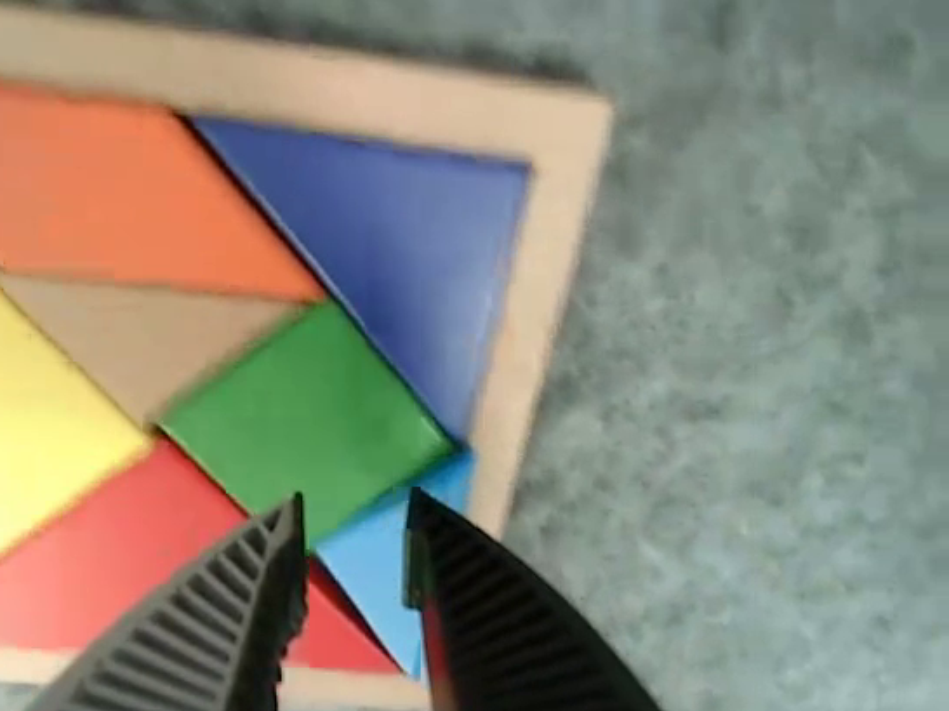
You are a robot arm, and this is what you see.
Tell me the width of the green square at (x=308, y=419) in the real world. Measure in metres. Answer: About 0.034 m, judging by the image.
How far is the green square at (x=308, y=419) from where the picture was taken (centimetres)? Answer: I'd estimate 12.5 cm.
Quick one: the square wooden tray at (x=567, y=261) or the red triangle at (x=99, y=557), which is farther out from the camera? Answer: The red triangle is further.
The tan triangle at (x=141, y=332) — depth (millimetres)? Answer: 117 mm from the camera.
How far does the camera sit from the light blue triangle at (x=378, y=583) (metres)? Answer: I'd estimate 0.141 m.
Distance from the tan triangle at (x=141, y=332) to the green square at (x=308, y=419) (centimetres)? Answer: Roughly 2.8 cm in a straight line.
